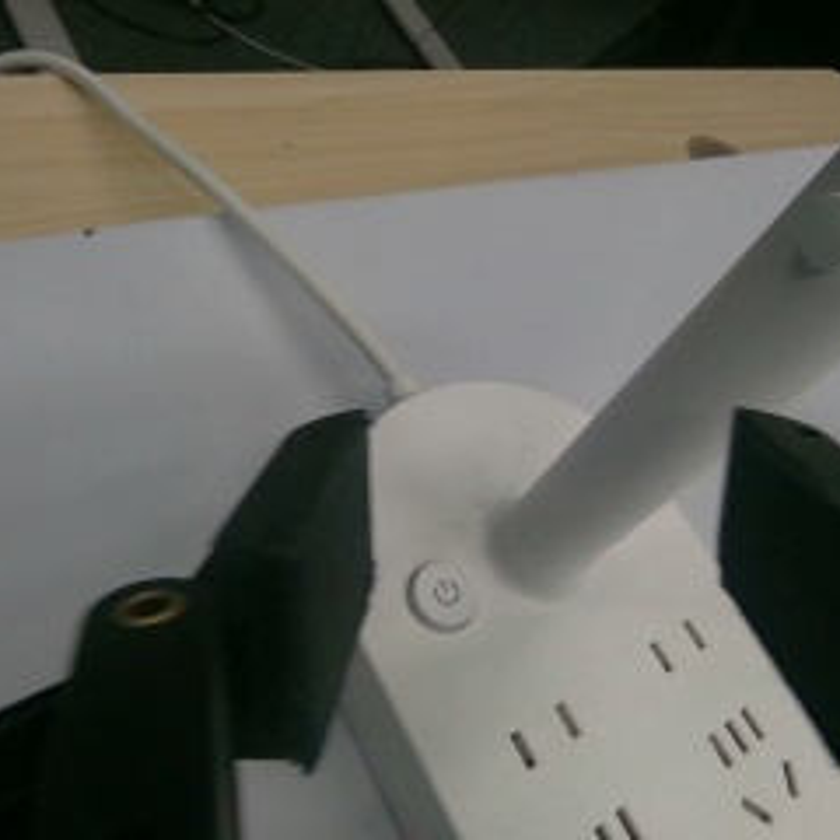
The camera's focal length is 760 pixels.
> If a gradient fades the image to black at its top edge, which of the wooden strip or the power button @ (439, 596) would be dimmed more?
the wooden strip
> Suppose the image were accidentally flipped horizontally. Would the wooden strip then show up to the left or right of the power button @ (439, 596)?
right
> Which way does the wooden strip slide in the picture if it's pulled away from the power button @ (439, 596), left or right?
left
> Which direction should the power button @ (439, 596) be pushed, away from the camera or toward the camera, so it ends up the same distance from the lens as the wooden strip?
away from the camera
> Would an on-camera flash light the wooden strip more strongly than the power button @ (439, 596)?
no
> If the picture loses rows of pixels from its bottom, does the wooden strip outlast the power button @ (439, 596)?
yes
